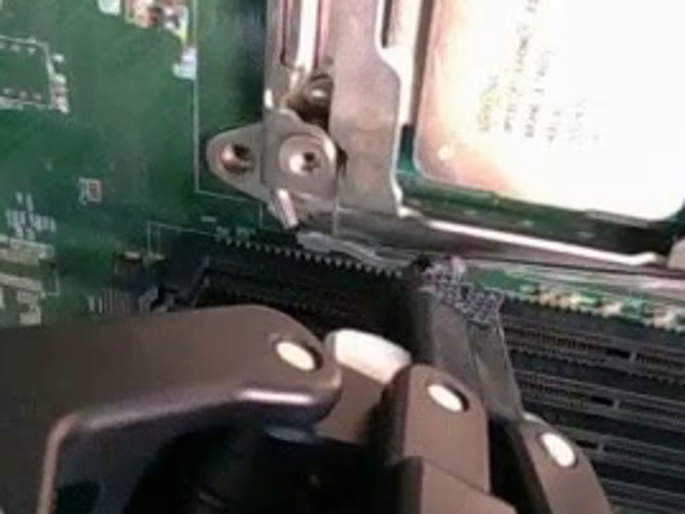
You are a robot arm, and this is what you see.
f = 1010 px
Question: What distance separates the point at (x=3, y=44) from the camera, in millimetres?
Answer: 160 mm

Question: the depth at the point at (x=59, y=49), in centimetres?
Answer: 15.8 cm

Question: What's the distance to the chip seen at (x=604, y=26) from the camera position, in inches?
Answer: 5.1 in

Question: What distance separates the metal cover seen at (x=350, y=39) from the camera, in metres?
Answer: 0.139 m

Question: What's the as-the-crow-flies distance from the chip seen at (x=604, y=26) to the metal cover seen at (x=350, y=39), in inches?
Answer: 1.3 in

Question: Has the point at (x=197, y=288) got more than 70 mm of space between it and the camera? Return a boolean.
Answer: True

